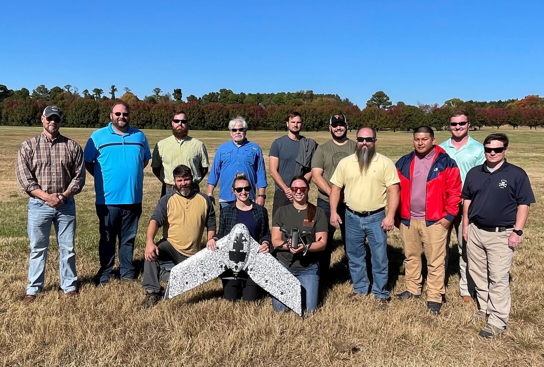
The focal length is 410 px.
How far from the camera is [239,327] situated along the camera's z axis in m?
4.60

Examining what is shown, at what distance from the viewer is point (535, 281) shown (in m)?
6.14

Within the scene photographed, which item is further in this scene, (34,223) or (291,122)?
(291,122)

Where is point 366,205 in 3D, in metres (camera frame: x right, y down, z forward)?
(1.21, 0.28, 5.24)

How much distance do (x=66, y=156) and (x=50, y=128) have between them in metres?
0.38

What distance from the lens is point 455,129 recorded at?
5.41 metres

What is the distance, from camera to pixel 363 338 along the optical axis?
14.6 feet

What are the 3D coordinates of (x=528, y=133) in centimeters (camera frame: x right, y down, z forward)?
(4688, -910, 7506)

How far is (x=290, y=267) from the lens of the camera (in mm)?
5305

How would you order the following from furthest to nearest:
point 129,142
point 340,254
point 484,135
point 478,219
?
point 484,135, point 340,254, point 129,142, point 478,219

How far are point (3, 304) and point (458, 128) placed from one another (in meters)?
6.18

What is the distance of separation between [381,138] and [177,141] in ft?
198

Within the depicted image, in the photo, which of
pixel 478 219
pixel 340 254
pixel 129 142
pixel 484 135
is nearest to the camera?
pixel 478 219

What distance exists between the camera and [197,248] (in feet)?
18.5

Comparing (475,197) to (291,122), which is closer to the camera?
(475,197)

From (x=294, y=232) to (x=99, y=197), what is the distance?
2.83m

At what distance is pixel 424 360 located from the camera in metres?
4.02

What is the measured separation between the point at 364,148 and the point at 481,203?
1468 millimetres

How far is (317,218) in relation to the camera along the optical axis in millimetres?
5223

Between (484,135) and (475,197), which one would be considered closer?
(475,197)

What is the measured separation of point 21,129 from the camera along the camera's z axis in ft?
203

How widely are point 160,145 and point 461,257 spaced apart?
4618mm

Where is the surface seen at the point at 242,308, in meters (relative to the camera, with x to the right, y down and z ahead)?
(-0.36, 1.55, 5.07)
